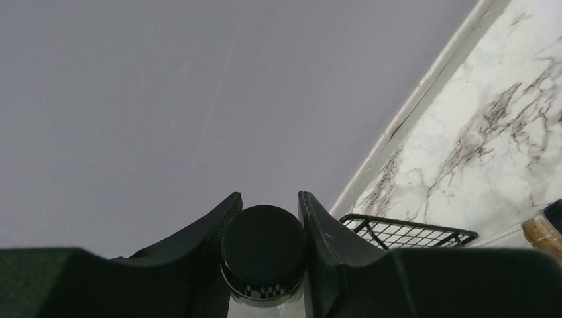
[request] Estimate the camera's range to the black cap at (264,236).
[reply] 99 millimeters
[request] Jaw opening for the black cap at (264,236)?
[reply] 28 millimeters
